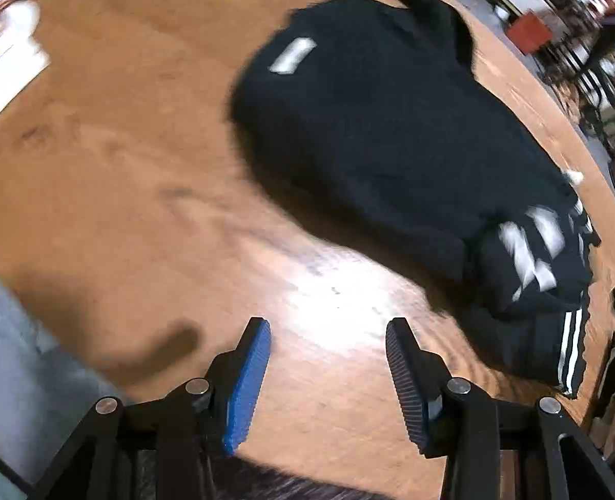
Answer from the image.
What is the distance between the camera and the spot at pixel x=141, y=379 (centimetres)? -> 15.2 centimetres
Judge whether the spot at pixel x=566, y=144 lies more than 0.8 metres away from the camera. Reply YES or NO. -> NO
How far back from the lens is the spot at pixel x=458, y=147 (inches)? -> 10.3 inches
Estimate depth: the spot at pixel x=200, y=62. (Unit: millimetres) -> 203 millimetres
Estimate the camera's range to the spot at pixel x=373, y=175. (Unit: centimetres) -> 21.0 centimetres
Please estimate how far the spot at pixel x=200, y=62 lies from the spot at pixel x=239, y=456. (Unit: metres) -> 0.277 metres
